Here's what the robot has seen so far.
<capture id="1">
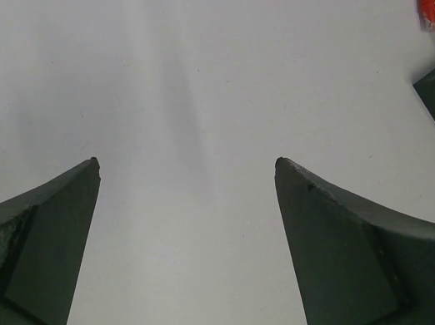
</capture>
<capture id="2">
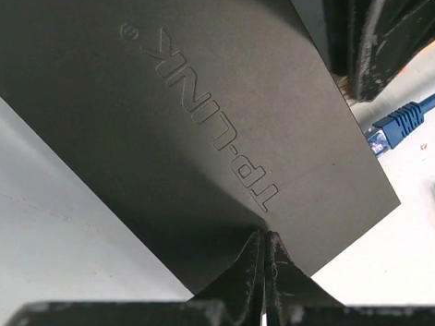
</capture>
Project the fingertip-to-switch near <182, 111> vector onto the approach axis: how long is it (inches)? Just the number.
1.2
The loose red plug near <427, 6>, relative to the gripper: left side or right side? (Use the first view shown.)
right
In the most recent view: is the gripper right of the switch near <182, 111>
yep
